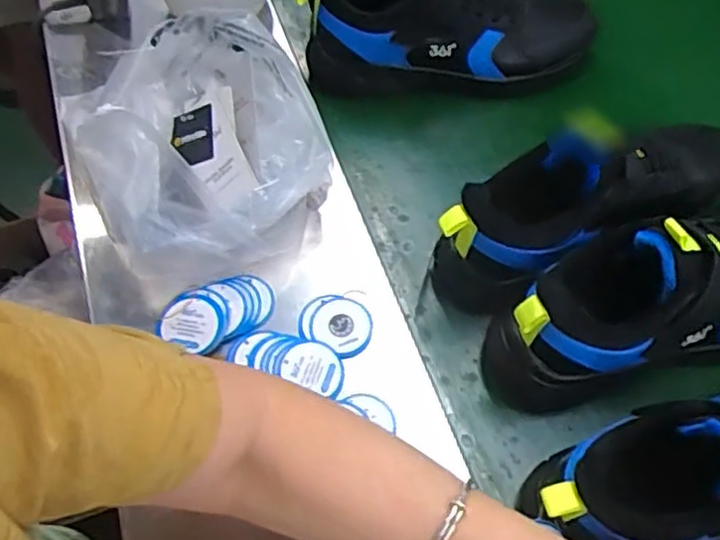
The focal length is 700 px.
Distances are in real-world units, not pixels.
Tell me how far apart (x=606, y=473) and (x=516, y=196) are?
213mm

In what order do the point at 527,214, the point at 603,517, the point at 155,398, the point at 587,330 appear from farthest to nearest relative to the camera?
the point at 527,214 → the point at 587,330 → the point at 603,517 → the point at 155,398

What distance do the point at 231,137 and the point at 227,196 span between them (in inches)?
2.01

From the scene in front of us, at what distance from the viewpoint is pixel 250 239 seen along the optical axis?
1.730 feet

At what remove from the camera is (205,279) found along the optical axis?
0.538 m

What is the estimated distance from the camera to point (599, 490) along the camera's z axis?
414 mm

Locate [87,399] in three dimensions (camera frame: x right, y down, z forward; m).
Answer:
(-0.109, 0.052, 0.279)

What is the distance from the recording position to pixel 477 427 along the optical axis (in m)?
0.534

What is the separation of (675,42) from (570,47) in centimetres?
14.5

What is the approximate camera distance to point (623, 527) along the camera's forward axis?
0.418 metres

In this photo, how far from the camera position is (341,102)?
689mm

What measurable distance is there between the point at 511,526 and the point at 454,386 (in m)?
0.188

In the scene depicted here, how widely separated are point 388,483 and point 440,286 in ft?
0.845

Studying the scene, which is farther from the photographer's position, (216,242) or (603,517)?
(216,242)

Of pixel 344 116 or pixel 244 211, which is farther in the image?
pixel 344 116

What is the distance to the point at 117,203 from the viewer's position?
1.714ft

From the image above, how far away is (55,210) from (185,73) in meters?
0.502

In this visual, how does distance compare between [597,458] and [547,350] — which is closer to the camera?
[597,458]

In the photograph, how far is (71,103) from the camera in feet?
2.016

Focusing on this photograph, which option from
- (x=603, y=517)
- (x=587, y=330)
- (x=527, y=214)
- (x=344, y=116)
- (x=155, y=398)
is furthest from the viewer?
(x=344, y=116)

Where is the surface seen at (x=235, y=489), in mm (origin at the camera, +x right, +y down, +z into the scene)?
(-66, 117, 370)

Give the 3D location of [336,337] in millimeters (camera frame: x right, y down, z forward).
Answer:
(-18, 51, 533)

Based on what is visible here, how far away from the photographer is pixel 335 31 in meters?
0.640
